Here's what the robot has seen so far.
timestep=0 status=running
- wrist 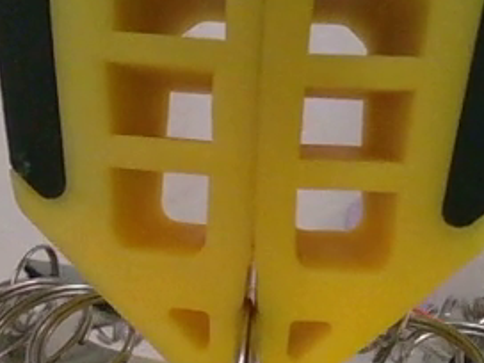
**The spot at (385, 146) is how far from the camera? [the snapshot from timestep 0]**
Roughly 0.074 m.

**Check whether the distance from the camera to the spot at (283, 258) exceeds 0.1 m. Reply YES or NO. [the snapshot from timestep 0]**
NO

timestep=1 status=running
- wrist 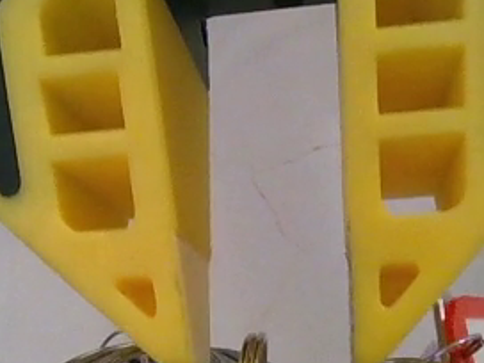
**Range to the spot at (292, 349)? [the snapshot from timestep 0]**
I'd estimate 0.082 m.

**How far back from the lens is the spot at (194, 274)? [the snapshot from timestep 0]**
Depth: 0.077 m.

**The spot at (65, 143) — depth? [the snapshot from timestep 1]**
The camera is 0.094 m from the spot at (65, 143).

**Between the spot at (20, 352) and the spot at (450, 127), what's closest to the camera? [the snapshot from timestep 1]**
The spot at (450, 127), I think.

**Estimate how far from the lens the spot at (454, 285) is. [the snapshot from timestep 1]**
The spot at (454, 285) sits about 0.278 m away.

